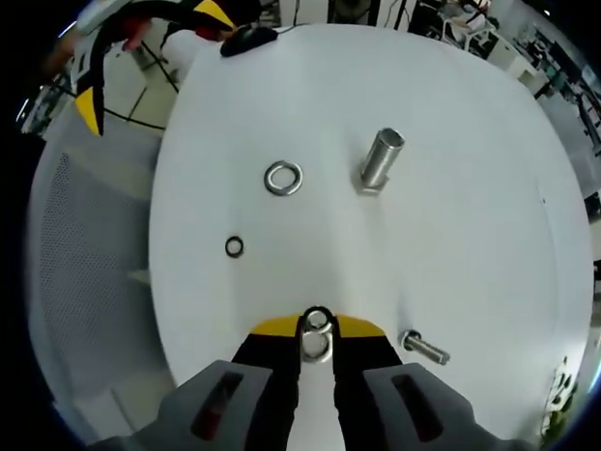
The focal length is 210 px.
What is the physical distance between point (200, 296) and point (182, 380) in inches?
3.95

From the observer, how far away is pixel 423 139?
0.184m

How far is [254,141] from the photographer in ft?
0.632

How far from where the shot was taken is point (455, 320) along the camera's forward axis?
134 millimetres

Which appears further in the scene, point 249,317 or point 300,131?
point 300,131

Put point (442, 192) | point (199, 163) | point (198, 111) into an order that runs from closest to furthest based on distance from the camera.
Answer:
1. point (442, 192)
2. point (199, 163)
3. point (198, 111)

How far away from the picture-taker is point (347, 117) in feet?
0.639

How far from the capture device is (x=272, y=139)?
0.628 ft

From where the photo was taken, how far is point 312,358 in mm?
138

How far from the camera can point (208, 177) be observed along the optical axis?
7.30 inches

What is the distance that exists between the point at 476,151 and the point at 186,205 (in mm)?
349

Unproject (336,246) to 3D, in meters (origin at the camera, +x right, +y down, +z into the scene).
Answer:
(0.029, 0.017, 0.160)

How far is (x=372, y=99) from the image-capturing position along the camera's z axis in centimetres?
20.2

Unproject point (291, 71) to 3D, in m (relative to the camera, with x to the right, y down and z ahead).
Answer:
(-0.015, -0.210, 0.223)

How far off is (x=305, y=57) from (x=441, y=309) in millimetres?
363

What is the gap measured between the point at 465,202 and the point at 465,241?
0.142 ft

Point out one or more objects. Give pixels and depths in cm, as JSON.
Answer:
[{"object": "large bolt", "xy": [382, 157], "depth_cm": 12.3}, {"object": "small bolt", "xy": [424, 349], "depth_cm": 10.3}, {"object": "small washer", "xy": [233, 245], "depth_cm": 16.6}]

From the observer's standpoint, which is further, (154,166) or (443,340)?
(154,166)
